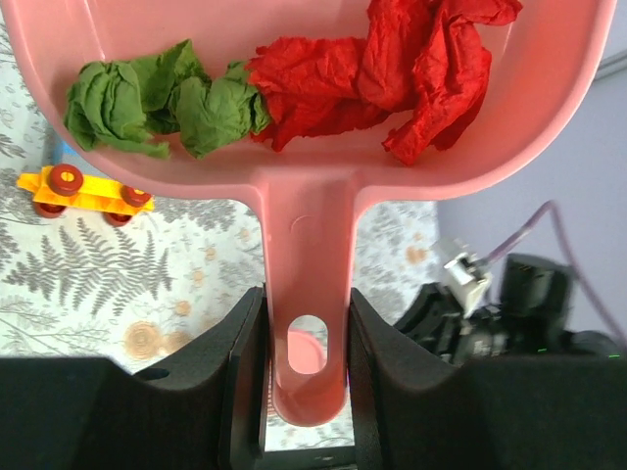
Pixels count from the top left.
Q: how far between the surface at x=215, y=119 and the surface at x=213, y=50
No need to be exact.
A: 3 cm
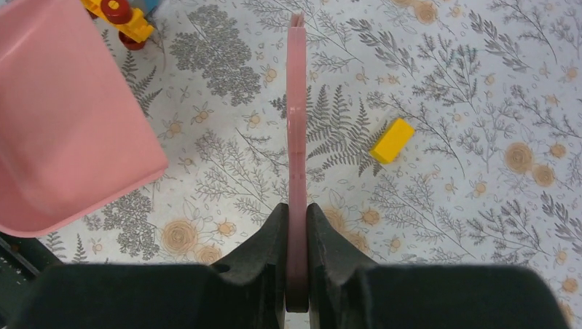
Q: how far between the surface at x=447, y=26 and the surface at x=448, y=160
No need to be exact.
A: 17 cm
